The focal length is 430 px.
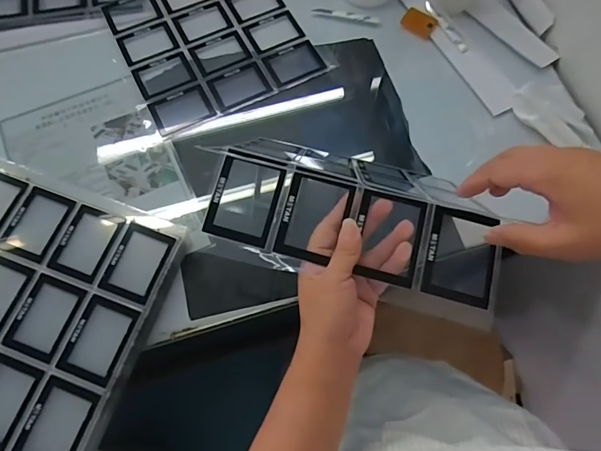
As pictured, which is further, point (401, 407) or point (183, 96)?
point (183, 96)

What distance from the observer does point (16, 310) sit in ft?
1.54

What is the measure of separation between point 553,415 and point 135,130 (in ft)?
3.26

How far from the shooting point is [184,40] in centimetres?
65.9

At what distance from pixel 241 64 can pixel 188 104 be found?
0.342ft

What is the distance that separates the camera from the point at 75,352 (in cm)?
46.3

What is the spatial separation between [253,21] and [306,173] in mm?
392

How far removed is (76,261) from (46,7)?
44.4 centimetres

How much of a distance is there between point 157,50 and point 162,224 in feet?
0.99

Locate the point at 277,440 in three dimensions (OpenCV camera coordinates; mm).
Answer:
(-18, 162, 328)

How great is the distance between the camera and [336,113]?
2.094 ft

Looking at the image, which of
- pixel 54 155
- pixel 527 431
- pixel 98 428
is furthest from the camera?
pixel 54 155

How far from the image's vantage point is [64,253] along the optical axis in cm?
49.6

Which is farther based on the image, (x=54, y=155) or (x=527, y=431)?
(x=54, y=155)

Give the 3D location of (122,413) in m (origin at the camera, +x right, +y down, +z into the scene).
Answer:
(-0.309, 0.323, 0.737)

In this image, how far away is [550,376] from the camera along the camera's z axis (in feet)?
3.03

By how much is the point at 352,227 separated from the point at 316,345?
4.27 inches

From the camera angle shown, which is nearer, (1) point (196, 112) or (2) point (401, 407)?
(2) point (401, 407)

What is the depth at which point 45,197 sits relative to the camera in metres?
0.52

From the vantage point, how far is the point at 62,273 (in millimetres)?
490

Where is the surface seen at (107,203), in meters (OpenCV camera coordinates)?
(-0.241, -0.028, 0.523)

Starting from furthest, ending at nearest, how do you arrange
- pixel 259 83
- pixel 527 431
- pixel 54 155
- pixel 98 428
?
pixel 259 83
pixel 54 155
pixel 98 428
pixel 527 431

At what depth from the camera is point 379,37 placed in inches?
27.13
